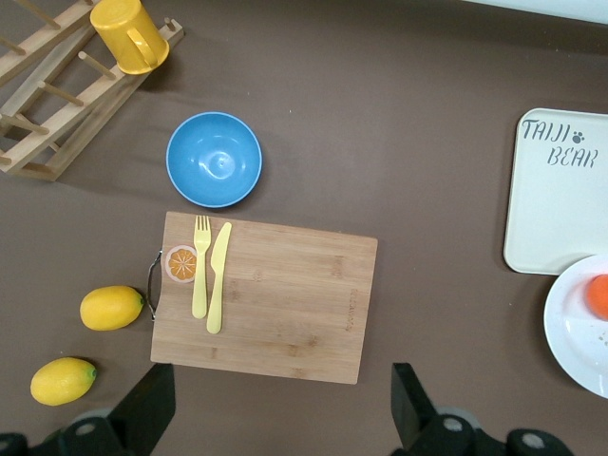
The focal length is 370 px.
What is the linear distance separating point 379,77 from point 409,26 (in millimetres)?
94

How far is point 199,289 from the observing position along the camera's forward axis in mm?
565

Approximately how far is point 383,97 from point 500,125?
0.642 ft

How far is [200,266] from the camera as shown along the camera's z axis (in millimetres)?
564

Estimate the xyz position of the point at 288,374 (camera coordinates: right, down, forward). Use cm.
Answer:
(-3.0, 22.8, 58.6)

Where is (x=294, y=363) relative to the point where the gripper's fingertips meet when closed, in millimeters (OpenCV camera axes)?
(-11, 147, 420)

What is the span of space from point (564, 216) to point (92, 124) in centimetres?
75.6

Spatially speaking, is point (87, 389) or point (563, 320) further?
point (563, 320)

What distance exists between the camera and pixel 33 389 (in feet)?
1.75

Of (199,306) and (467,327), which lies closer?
(199,306)

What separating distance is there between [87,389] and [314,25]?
25.95 inches

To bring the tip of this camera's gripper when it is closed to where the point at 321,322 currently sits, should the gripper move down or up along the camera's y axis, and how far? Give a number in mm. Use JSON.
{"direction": "down", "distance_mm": 81}

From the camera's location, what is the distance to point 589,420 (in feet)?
2.04

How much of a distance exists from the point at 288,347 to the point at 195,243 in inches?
8.57

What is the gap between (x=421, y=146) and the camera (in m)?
0.59

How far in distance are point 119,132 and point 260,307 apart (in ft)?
1.14

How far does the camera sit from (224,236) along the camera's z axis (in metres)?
0.56

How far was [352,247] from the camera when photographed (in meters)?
0.58

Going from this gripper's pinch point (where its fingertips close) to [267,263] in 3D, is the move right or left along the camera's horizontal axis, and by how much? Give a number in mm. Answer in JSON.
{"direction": "left", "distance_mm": 51}

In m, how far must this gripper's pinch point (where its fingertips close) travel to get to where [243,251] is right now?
0.42

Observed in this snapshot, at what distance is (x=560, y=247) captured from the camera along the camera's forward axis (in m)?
0.60

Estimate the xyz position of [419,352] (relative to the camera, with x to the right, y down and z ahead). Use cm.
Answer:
(18.5, 19.9, 60.5)

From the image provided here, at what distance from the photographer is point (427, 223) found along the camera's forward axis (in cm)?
59.3

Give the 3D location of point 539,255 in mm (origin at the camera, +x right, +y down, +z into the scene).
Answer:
(382, 38, 602)
